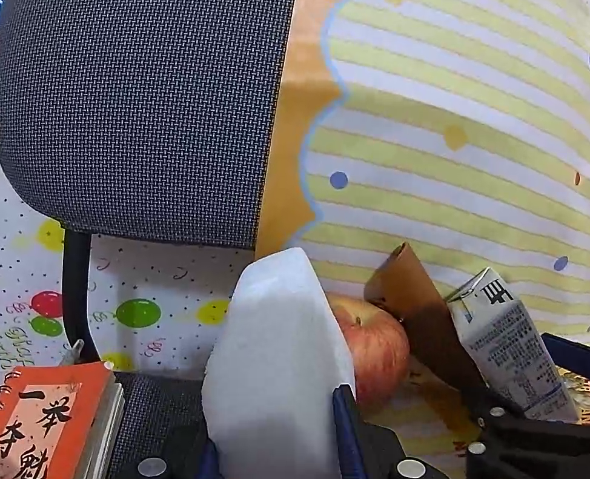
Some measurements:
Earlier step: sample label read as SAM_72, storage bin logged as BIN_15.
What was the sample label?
SAM_72
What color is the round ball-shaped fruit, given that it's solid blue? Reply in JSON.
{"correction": "the fruit is not blue", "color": "red and yellowish"}
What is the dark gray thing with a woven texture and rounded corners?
It looks like the padded backrest of a chair.
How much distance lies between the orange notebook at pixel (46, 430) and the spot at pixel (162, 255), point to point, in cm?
Approximately 24.9 cm.
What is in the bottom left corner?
An orange-covered book
